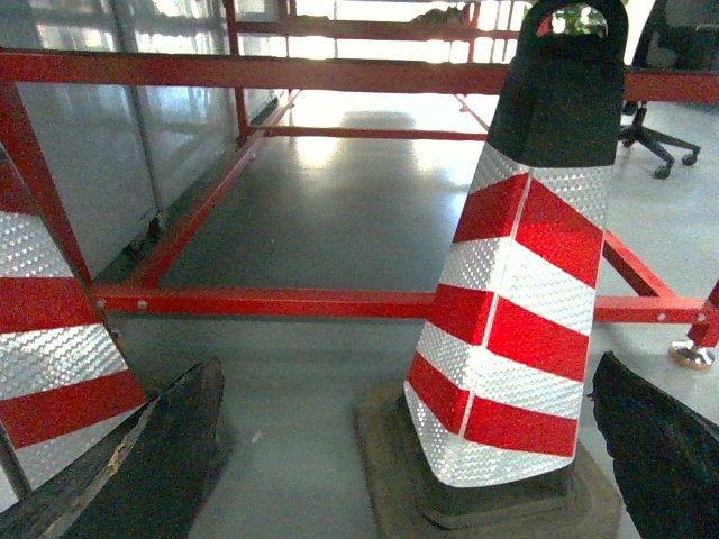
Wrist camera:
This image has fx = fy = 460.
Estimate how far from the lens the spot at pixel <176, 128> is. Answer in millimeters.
Roughly 1422 mm.
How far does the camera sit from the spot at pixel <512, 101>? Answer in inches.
Estimated at 18.3 in.
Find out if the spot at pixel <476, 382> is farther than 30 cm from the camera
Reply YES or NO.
YES
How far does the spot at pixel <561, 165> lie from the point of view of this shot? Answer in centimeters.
I'd say 44.7 cm.
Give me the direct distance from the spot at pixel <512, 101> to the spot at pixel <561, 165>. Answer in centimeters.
It's about 8.4 cm.
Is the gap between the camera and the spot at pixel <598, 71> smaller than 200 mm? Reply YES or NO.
NO
